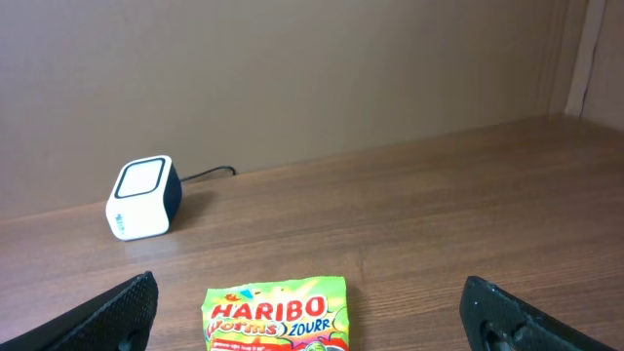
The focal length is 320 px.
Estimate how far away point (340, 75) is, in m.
0.574
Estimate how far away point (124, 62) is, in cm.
53.5
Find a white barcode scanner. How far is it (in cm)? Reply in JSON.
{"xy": [146, 195], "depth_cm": 47.6}
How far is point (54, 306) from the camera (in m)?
0.383
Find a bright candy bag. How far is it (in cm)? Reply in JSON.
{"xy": [280, 316], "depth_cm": 28.1}
